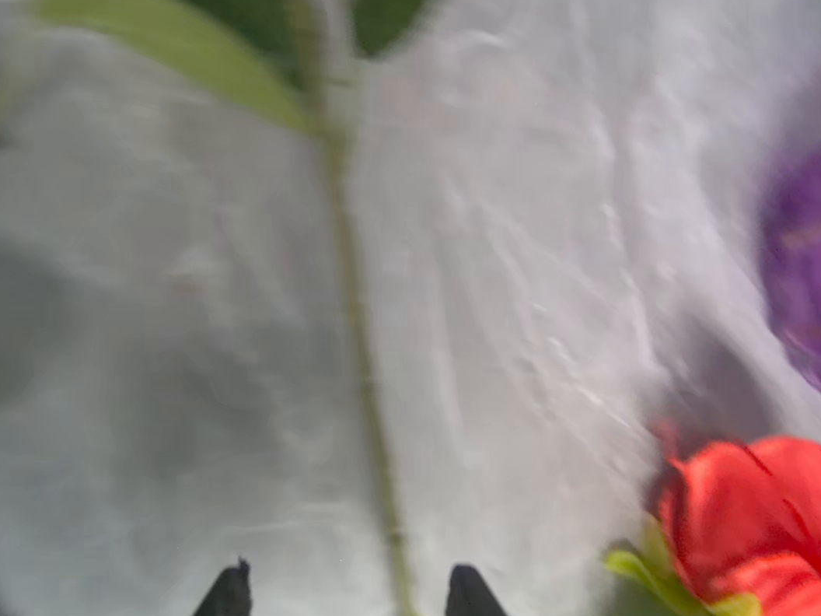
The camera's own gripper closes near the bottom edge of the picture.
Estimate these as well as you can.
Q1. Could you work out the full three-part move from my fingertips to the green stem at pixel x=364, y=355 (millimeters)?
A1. Shift 4 mm right, 15 mm up and 54 mm forward.

